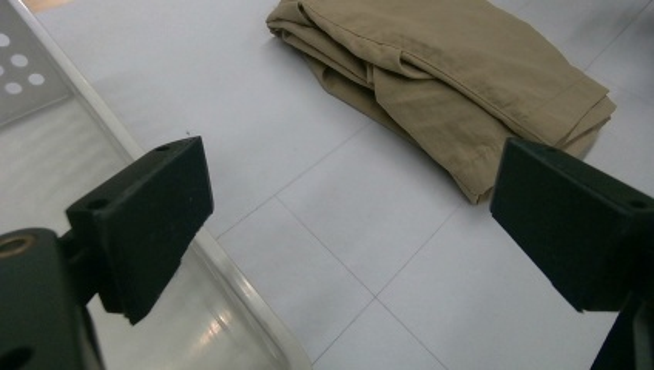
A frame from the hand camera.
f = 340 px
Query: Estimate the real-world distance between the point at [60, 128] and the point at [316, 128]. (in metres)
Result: 0.186m
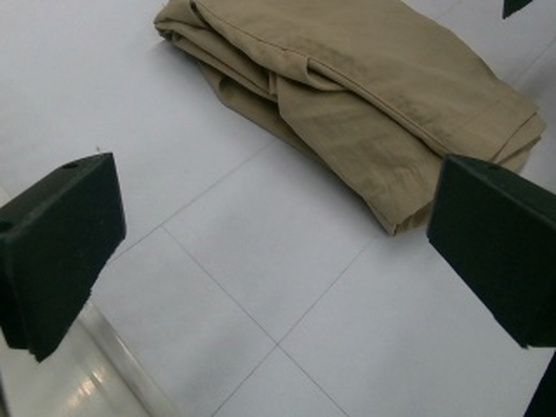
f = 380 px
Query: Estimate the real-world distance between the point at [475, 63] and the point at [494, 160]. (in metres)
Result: 0.084m
